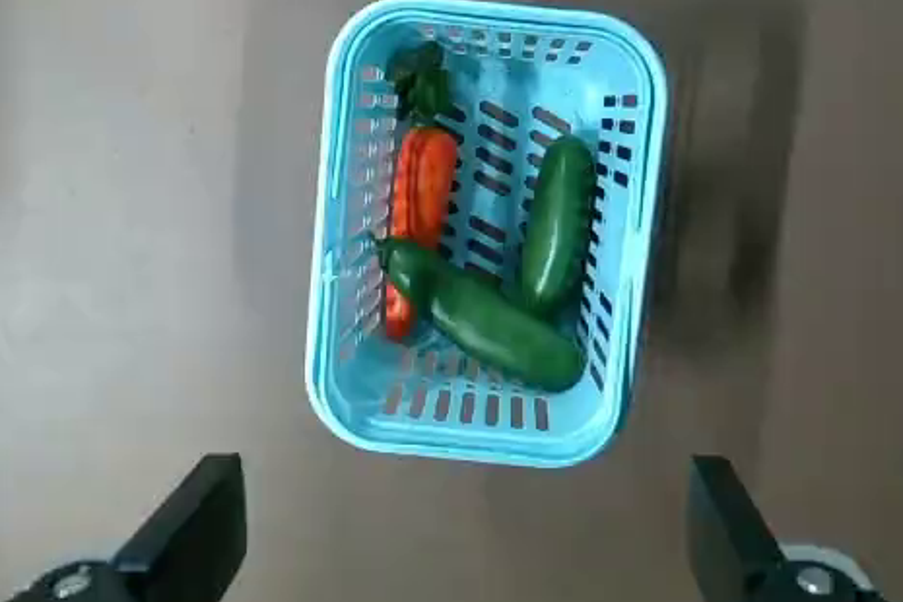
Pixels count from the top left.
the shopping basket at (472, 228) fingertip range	17 inches
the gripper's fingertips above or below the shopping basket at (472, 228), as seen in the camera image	below
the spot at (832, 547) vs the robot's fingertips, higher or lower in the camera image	lower
